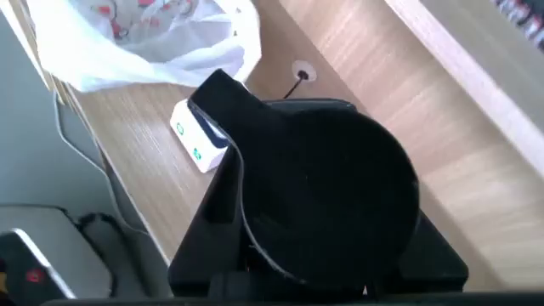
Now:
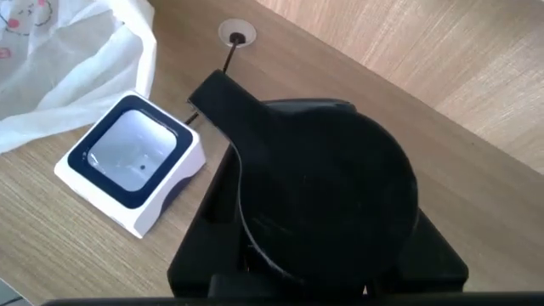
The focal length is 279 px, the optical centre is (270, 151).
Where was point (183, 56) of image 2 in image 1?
[264, 72]
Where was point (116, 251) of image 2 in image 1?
[184, 174]
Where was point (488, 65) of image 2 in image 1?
[465, 158]
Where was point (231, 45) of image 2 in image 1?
[299, 78]
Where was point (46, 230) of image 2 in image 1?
[145, 142]
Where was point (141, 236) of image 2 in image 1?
[204, 172]
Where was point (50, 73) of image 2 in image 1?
[178, 46]
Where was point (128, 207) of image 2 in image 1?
[215, 146]
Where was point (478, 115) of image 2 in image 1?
[449, 193]
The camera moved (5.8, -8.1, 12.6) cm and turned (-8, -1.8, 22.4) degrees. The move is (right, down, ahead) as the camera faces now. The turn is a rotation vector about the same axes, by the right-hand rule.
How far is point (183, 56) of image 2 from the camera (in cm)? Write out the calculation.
Match in image 1: (264, 72)
Lens distortion: small
Without the rotation = (264, 72) rotated by (8, 1.8, -22.4) degrees = (234, 36)
Disparity in x = 234 − 183 = 51 px
Pixels from centre = 234 − 270 = -36 px
Depth = (focal length × move right − pixels from centre × move ahead) / disparity = (279 × 5.8 − (-36) × 12.6) / 51 = (1618.2 − (-453.6)) / 51 = 2071.8 / 51 = 40.6 cm
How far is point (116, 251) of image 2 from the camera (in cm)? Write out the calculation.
Match in image 1: (184, 174)
Lens distortion: small
Without the rotation = (184, 174) rotated by (8, 1.8, -22.4) degrees = (202, 165)
Disparity in x = 202 − 116 = 86 px
Pixels from centre = 202 − 270 = -68 px
Depth = (focal length × move right − pixels from centre × move ahead) / disparity = (279 × 5.8 − (-68) × 12.6) / 86 = (1618.2 − (-856.8)) / 86 = 2475 / 86 = 28.8 cm
